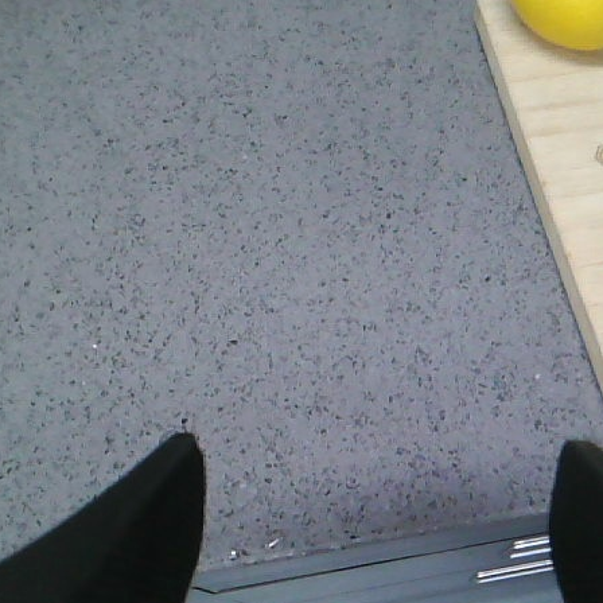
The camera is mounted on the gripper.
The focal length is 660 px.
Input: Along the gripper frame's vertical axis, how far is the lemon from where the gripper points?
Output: Up by 81 mm.
